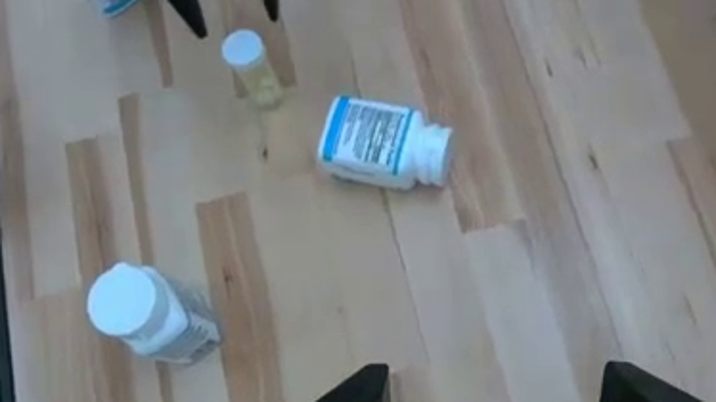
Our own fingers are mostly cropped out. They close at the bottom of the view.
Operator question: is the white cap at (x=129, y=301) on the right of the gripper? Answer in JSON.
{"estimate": false}
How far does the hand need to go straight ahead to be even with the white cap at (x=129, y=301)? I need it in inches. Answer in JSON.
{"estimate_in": 8.6}
